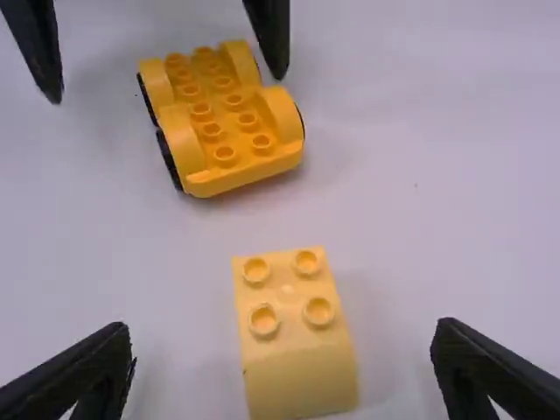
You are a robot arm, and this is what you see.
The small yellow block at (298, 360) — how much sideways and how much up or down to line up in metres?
right by 0.004m; down by 0.006m

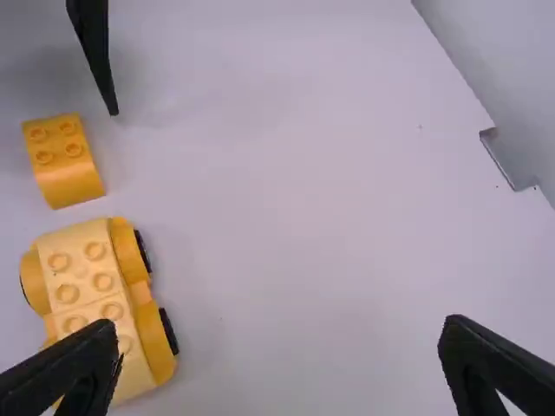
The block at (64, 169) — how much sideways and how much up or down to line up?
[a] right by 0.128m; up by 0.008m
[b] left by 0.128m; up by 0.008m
[b]

